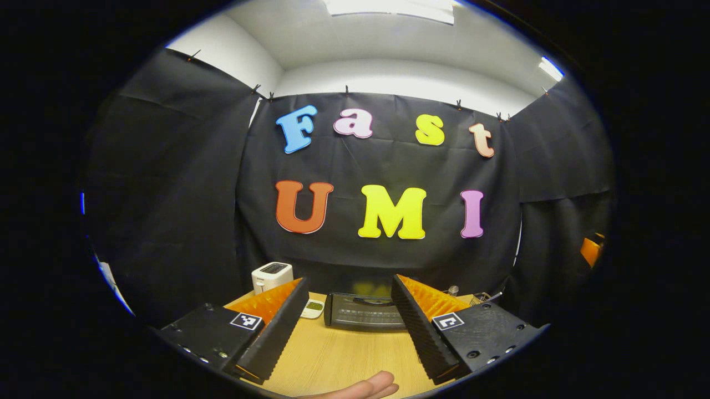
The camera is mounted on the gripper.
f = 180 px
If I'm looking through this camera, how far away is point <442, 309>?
approximately 7.5 cm

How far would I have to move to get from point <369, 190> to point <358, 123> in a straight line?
approximately 43.1 cm

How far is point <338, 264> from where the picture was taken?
approximately 79.8 cm

